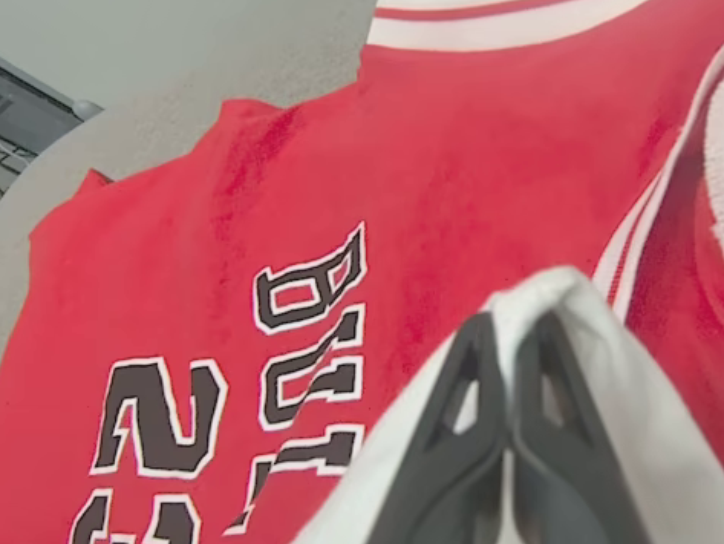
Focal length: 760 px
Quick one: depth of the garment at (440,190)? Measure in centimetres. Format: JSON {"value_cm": 21.2}
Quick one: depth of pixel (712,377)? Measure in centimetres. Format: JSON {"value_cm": 13.1}
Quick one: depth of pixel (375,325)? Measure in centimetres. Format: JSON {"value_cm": 21.0}
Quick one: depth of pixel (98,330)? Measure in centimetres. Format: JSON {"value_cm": 34.4}
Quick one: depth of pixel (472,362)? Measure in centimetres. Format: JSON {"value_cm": 9.1}
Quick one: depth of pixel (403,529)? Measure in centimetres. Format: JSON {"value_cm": 7.0}
